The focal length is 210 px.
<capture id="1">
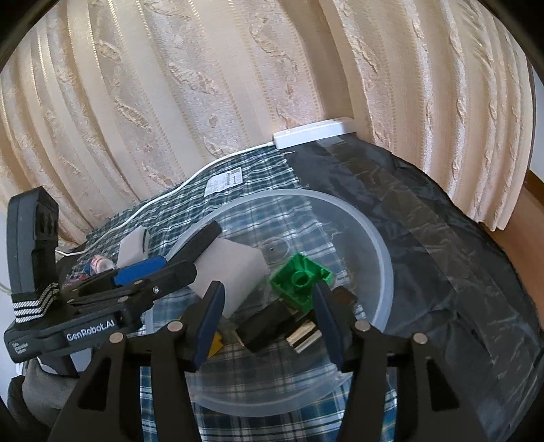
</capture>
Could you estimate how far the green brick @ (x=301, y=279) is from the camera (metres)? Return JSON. {"result_m": 0.143}
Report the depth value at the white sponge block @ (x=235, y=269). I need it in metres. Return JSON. {"result_m": 0.168}
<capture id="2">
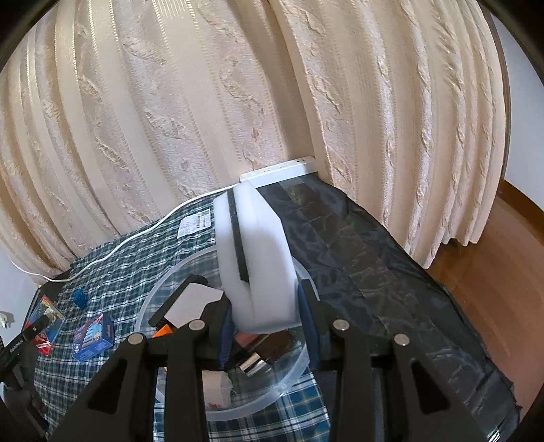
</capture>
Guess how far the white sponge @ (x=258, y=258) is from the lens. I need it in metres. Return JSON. {"result_m": 0.104}
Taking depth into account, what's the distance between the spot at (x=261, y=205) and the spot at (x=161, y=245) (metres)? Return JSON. {"result_m": 0.364}
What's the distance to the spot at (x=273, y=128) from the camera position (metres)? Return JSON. {"result_m": 0.449}
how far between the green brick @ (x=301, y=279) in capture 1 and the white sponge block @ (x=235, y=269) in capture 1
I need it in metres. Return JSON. {"result_m": 0.056}
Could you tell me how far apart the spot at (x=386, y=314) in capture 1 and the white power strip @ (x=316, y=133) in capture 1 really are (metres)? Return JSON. {"result_m": 0.396}
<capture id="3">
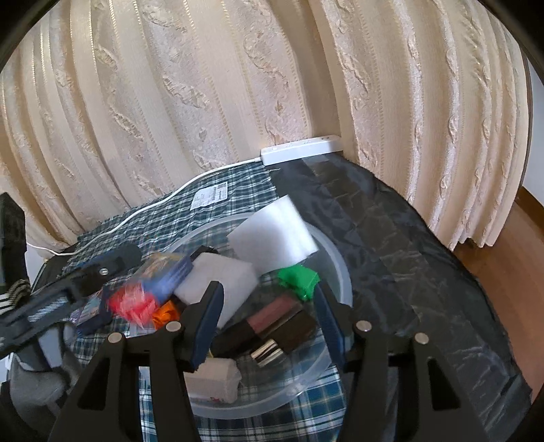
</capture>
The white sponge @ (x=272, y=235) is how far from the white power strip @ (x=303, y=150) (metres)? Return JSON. {"result_m": 0.331}
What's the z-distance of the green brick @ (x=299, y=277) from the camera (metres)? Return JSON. {"result_m": 0.176}
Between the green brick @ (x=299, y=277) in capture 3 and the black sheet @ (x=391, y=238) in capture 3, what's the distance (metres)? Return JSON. {"result_m": 0.130}
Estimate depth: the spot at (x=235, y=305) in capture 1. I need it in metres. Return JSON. {"result_m": 0.161}
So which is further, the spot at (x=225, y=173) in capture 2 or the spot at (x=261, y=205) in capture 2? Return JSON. {"result": "spot at (x=225, y=173) in capture 2"}
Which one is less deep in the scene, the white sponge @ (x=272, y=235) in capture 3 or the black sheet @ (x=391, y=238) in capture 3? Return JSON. {"result": "white sponge"}
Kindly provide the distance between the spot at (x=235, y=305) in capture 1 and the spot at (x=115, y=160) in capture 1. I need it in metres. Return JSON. {"result_m": 0.480}
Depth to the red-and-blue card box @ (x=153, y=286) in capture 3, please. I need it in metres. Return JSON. {"result_m": 0.165}
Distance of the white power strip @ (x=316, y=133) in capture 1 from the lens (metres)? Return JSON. {"result_m": 0.405}
